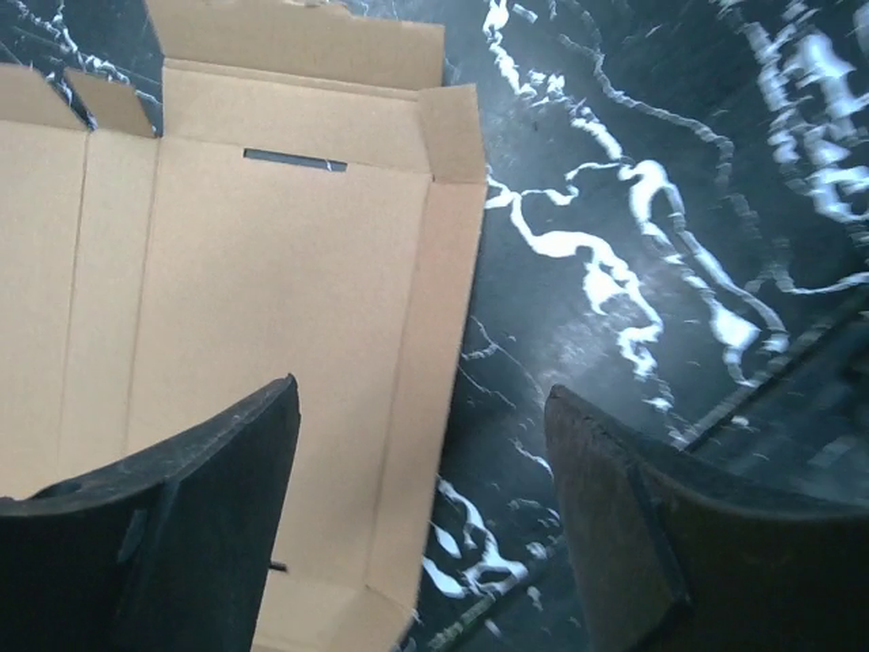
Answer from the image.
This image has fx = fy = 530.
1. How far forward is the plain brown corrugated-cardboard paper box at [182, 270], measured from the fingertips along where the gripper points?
Close to 10.2 centimeters.
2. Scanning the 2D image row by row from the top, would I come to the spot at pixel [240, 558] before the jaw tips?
No.
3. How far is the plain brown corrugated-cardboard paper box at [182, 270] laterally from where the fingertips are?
11.5 centimeters left to line up with the plain brown corrugated-cardboard paper box at [182, 270].
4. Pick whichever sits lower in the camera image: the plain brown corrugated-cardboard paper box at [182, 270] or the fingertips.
In the camera image, the fingertips appear lower than the plain brown corrugated-cardboard paper box at [182, 270].
